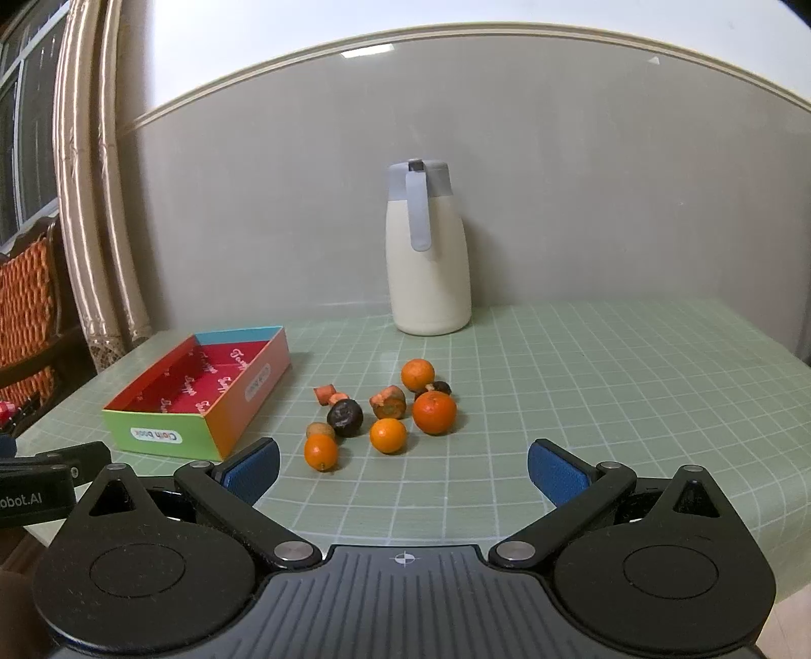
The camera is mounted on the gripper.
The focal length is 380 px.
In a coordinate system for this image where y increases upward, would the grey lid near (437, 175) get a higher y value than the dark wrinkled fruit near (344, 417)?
yes
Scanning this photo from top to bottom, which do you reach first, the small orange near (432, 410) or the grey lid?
the grey lid
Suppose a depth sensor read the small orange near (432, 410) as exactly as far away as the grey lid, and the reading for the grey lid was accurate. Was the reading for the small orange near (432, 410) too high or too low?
too high
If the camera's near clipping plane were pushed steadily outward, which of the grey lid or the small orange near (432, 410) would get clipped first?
the small orange
